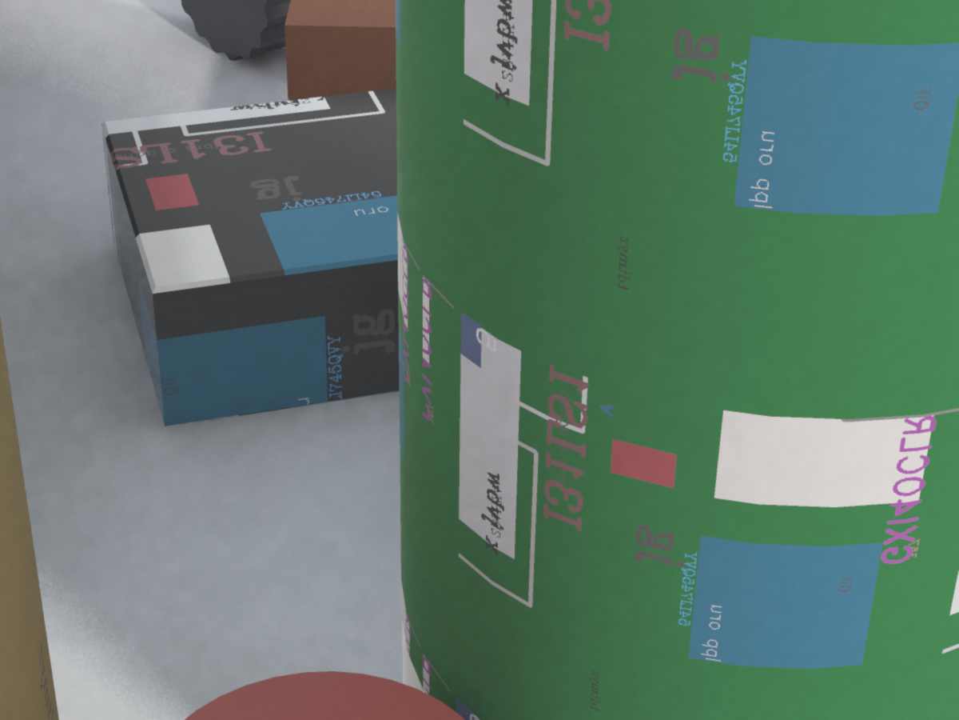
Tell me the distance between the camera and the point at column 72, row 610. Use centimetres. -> ~31.4 centimeters
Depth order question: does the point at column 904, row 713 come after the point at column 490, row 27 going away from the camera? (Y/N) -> Y
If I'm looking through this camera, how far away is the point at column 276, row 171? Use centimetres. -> ~38.1 centimeters
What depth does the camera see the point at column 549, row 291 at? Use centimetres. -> ~18.9 centimeters
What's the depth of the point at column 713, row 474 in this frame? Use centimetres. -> ~19.1 centimeters
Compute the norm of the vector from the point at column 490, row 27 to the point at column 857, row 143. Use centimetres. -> ~3.7 centimeters
